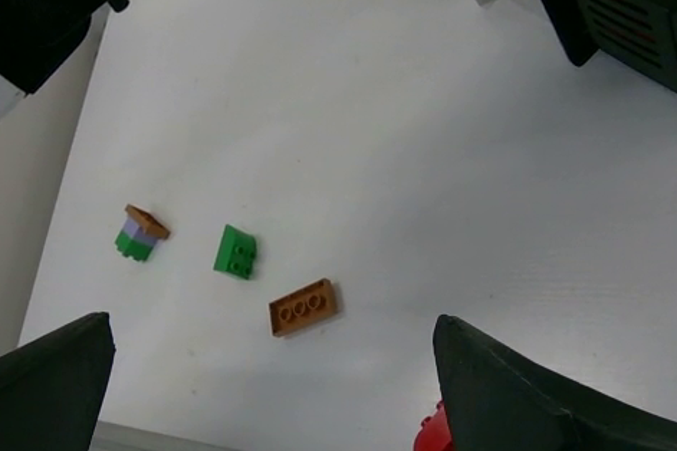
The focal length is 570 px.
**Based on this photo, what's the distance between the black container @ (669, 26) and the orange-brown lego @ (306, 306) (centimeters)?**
I'd say 31.7 centimeters.

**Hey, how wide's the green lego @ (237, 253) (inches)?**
My estimate is 1.4 inches.

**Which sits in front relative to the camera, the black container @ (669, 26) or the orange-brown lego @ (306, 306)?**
It's the black container.

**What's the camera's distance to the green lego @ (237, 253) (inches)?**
Close to 21.3 inches.

